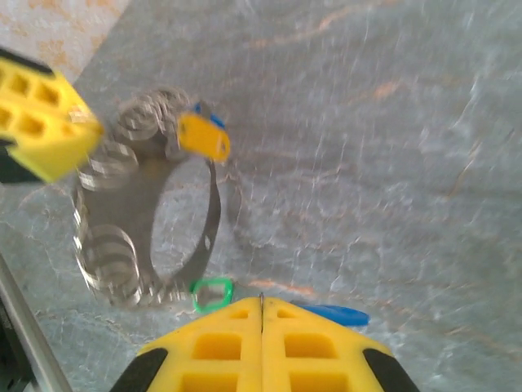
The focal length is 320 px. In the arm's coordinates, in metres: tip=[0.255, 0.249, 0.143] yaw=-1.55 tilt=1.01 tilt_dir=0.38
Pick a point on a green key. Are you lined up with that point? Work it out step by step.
Green key: at (213, 295)
Going straight down, the gripper lands at: (368, 333)
Gap right in the image ~ -0.116 m
Gap up in the image ~ 0.030 m
Image right, in the arm's axes = (cos(yaw), sin(yaw)) = (cos(-1.55), sin(-1.55)) = (0.021, -1.000)
Image up, in the arm's axes = (-sin(yaw), cos(yaw)) = (1.000, 0.021)
Move = gap right * image right + gap up * image up = -0.116 * (0.021, -1.000) + 0.030 * (1.000, 0.021) = (0.028, 0.117) m
Goal = tip + move = (0.255, 0.249) + (0.028, 0.117) = (0.283, 0.366) m
Distance to move = sqrt(0.028**2 + 0.117**2) = 0.120 m
Lined up (within 0.02 m)? 0.120 >= 0.02, so no
